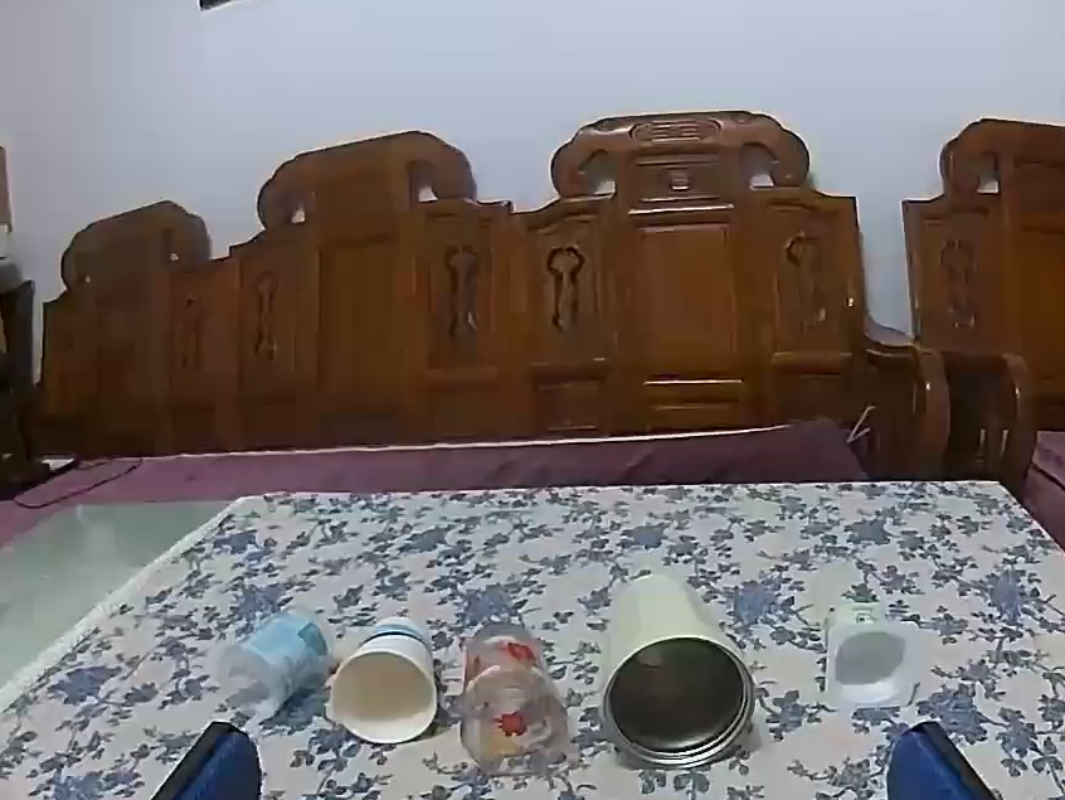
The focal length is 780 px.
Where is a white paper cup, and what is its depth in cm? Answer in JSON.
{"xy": [385, 688], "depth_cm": 50.0}
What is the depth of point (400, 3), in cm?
144.2
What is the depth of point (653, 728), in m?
0.45
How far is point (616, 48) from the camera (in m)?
1.41
